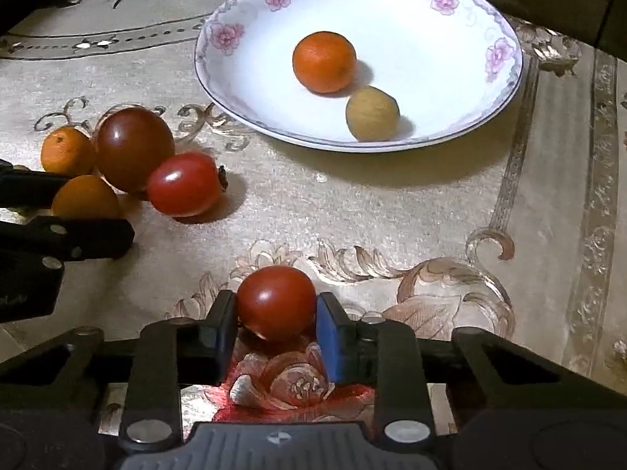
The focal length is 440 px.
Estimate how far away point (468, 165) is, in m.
0.206
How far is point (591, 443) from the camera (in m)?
0.043
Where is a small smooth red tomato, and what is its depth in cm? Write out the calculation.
Location: (276, 303)
Edges: (276, 265), (276, 342)
Span in the image = 342 - 265 = 77 px
Real span ~ 2.6 cm
Depth = focal length * real span / span in the image = 440 * 2.6 / 77 = 14.9 cm
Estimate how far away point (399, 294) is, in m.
0.172
